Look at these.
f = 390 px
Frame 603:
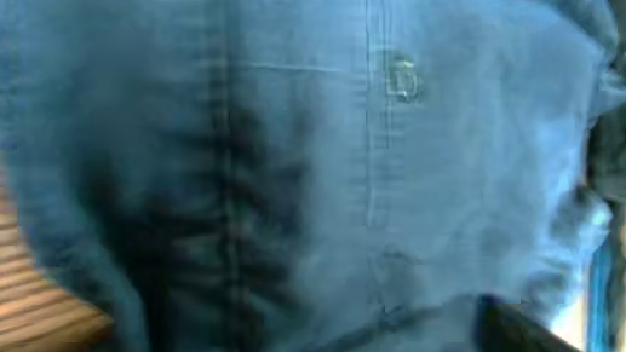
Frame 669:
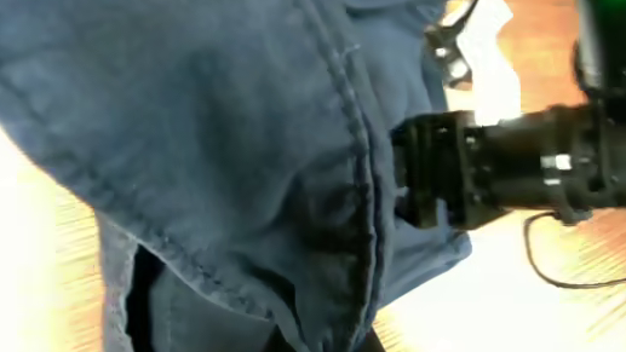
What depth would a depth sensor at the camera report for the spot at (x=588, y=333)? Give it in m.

Approximately 0.439 m.

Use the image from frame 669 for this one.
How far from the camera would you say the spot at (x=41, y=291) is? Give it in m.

The depth is 0.232 m.

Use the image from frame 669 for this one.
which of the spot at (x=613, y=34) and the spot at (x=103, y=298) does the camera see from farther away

It would be the spot at (x=103, y=298).

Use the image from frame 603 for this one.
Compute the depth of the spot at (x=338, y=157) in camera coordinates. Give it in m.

Its depth is about 0.123 m.

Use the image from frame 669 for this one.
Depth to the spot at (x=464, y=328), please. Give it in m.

That's 0.363 m.

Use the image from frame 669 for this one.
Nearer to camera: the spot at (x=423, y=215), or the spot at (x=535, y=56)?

The spot at (x=423, y=215) is closer.

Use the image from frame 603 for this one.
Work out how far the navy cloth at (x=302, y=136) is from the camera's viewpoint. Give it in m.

0.113 m.

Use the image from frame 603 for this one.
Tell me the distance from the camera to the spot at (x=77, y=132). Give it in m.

The depth is 0.081 m.

